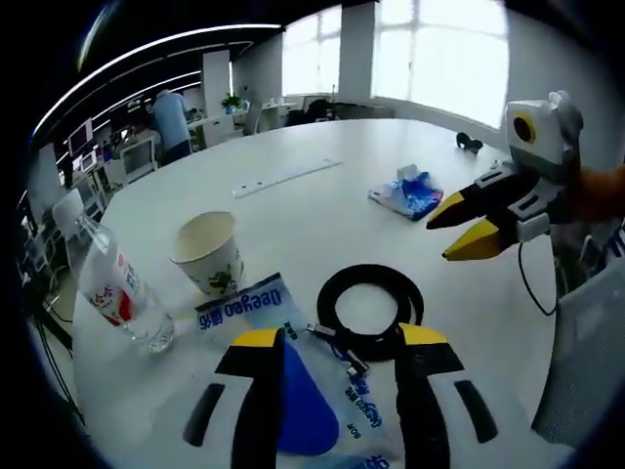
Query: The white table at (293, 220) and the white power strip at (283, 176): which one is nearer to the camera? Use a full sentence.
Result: Of the white table at (293, 220) and the white power strip at (283, 176), the one in front from the camera's view is the white table.
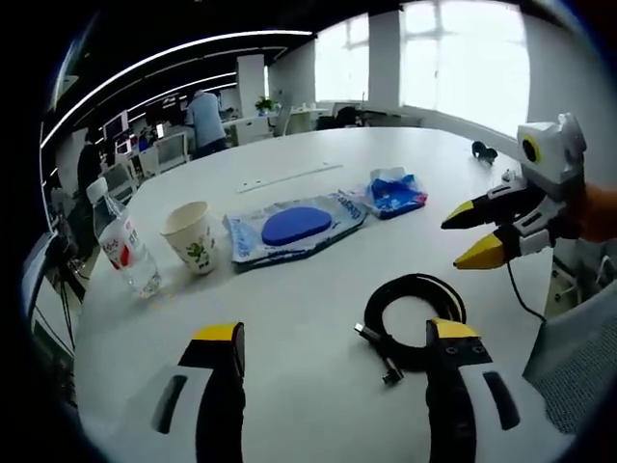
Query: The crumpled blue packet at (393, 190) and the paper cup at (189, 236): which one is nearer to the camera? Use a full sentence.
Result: Of the crumpled blue packet at (393, 190) and the paper cup at (189, 236), the one in front from the camera's view is the paper cup.
